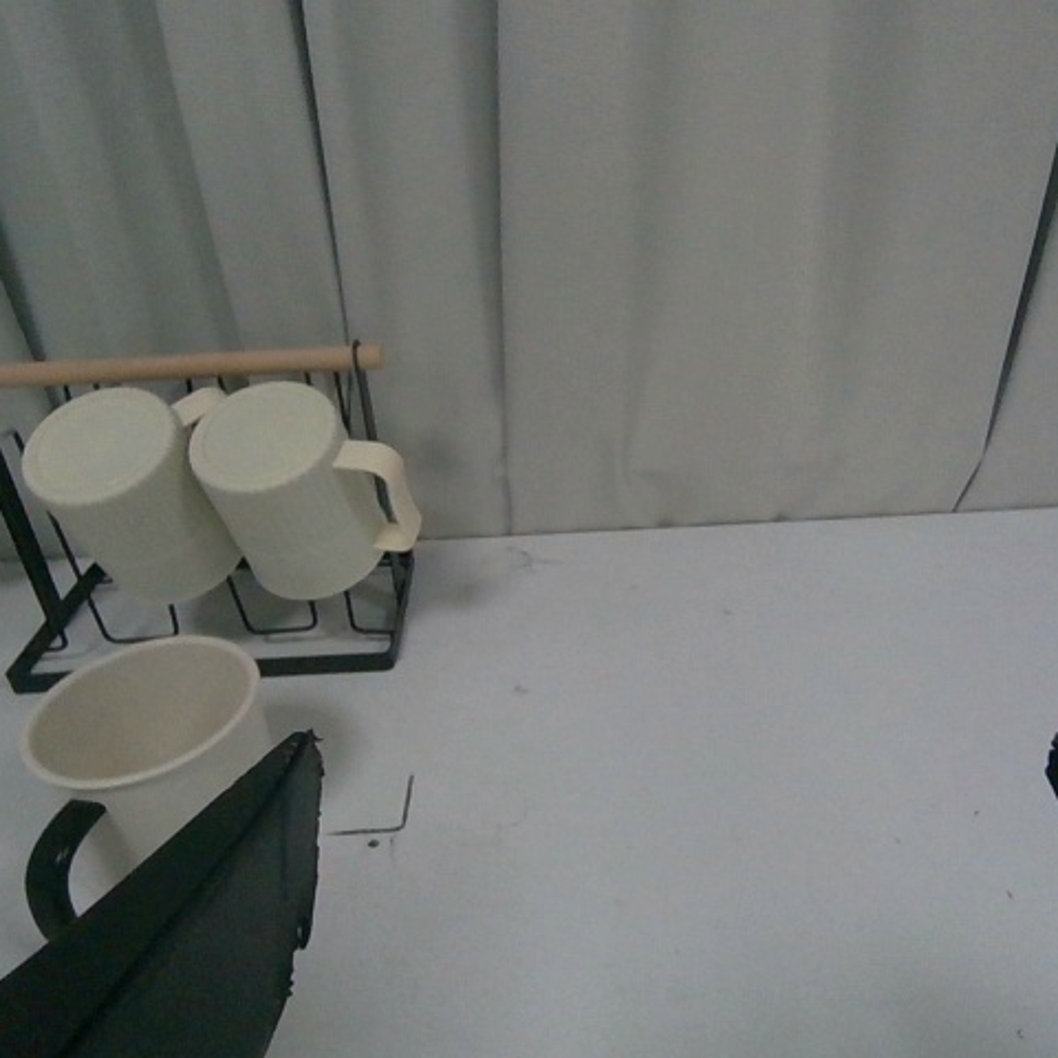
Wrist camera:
How wide is the cup located at (278,463) where the fingers would close on it? [mm] Number only.
88
Distance, the small white mug located at (150,728) to the cup located at (278,463)? [mm] Number only.
140
What's the distance to the cup located at (278,463) from the camera position? [mm] Number only.
422
Looking at this photo, what's the depth of the small white mug located at (150,728)? [mm] Number only.
417
